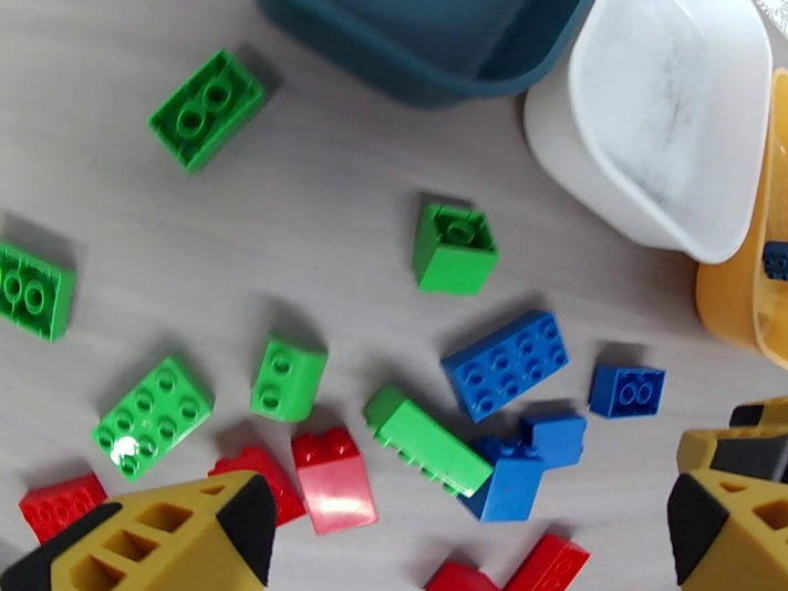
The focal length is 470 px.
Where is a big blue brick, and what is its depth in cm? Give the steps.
Pixel: (493, 371)
Opposite edges: (492, 333), (524, 391)
Size in pixels = sqrt((524 - 492)^2 + (391 - 333)^2) = 66 px
Real size ≈ 3.5 cm
Depth = focal length * real size / size in pixels = 470 * 3.5 / 66 = 24.9 cm
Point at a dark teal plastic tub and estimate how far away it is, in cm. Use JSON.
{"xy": [432, 32], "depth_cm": 22.5}
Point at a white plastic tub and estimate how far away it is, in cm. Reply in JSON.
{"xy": [646, 123], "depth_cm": 29.4}
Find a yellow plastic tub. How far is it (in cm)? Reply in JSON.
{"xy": [769, 317], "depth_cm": 37.2}
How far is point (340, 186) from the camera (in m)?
0.216
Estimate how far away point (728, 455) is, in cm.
15.4
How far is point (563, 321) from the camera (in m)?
0.275
